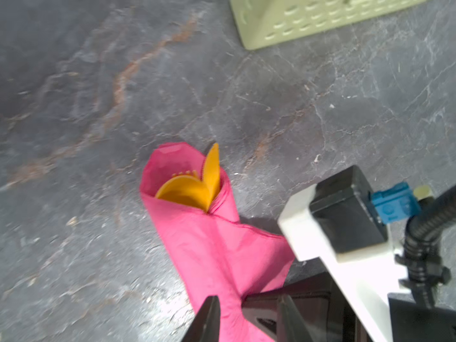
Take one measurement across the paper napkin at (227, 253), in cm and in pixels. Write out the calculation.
Physical size ~ 8.1 cm
Edge pixels: (179, 275), (274, 234)
Apparent size = sqrt((274 - 179)**2 + (275 - 234)**2) = 103 px
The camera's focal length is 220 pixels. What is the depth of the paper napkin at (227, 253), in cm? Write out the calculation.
Depth = focal length * physical size / apparent size = 220 * 8.1 / 103 = 17.3 cm
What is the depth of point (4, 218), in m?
0.144
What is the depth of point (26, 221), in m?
0.147
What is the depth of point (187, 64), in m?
0.164
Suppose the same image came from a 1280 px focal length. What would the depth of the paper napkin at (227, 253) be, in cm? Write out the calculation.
Depth = focal length * physical size / apparent size = 1280 * 8.1 / 103 = 100.7 cm
